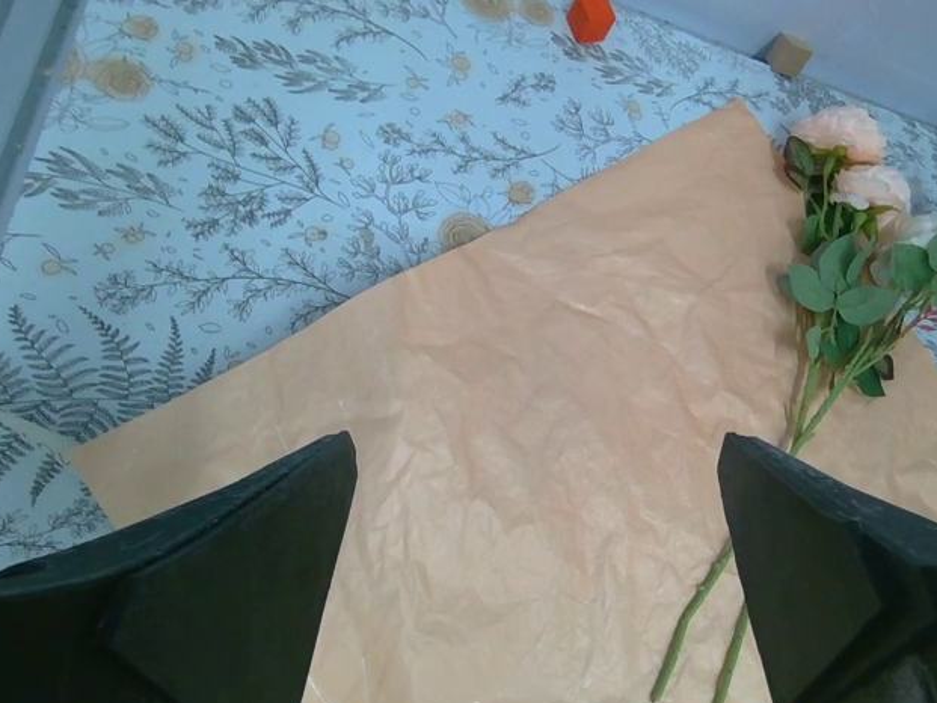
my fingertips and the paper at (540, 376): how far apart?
Looks like 26.4 cm.
